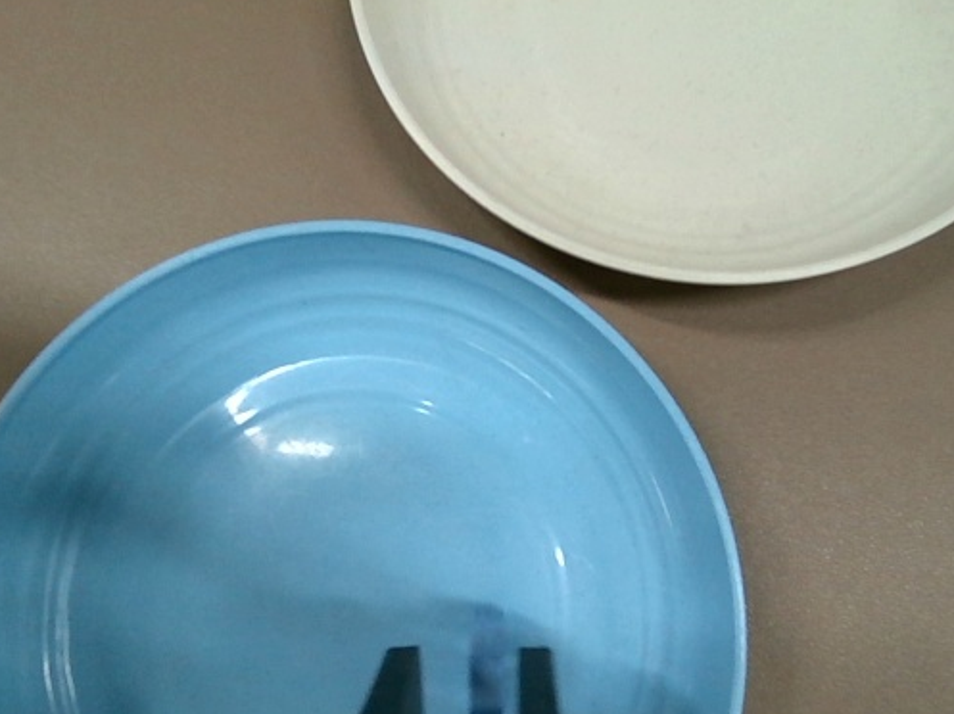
Operator: Which way must the blue plate near (x=187, y=526) move to reach the cream plate near (x=722, y=125), left or right?
Robot: Right.
Operator: For the blue plate near (x=187, y=526) to reach the cream plate near (x=722, y=125), which vertical direction in the image does it need to move?
Robot: Up.
